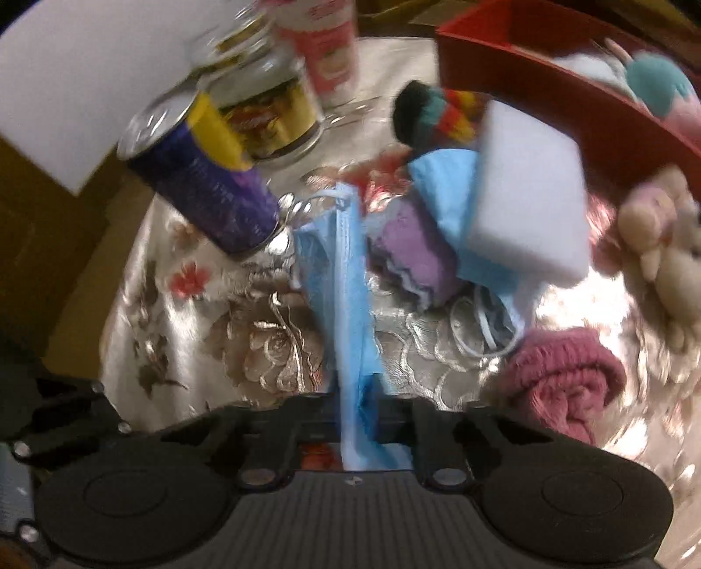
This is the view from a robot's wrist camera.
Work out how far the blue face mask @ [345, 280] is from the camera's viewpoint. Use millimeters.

121 mm.

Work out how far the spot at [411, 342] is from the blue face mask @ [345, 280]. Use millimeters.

66 mm.

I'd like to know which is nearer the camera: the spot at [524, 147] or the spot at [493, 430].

The spot at [493, 430].

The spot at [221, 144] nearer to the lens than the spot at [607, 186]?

Yes.

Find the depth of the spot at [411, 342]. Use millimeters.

170 mm.

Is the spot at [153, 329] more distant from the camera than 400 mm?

No.

